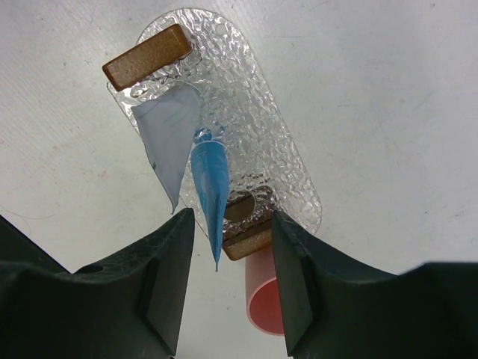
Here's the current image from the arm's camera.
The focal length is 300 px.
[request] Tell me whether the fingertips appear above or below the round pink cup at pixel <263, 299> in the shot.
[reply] above
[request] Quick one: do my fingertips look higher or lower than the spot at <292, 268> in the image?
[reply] higher
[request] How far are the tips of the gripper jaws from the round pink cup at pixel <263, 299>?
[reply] 18.3 centimetres
